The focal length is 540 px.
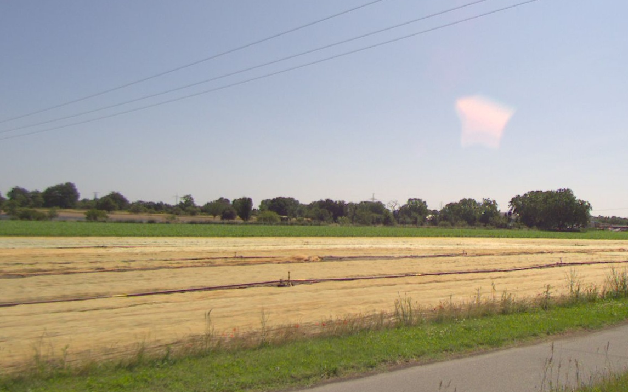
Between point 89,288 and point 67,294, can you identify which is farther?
point 89,288

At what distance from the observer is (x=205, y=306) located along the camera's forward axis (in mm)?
14179

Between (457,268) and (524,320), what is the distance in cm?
1596

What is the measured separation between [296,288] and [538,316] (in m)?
9.25

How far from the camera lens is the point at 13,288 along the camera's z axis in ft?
63.0

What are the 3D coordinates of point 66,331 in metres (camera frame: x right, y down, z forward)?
(-4.45, 2.40, 10.46)

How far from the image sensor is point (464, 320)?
10094 mm

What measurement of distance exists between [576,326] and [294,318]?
563 cm

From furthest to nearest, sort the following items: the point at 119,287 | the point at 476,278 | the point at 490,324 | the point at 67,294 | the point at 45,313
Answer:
the point at 476,278, the point at 119,287, the point at 67,294, the point at 45,313, the point at 490,324

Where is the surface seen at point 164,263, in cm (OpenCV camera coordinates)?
(-789, 355, 3041)

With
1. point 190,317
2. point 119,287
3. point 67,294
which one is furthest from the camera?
point 119,287

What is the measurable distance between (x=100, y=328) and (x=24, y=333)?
119 cm

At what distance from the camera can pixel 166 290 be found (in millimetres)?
17718

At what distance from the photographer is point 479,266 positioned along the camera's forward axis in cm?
2787

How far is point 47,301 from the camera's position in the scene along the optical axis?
15878 mm

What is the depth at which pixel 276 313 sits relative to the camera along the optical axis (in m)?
12.1

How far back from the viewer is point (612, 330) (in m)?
9.78

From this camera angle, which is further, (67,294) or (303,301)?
(67,294)

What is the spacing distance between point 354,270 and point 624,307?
46.9ft

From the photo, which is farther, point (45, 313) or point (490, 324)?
point (45, 313)

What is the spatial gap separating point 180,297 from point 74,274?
1130 cm

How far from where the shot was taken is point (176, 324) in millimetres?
10871

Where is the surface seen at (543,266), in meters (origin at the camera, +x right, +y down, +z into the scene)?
(12.54, 3.71, 28.31)
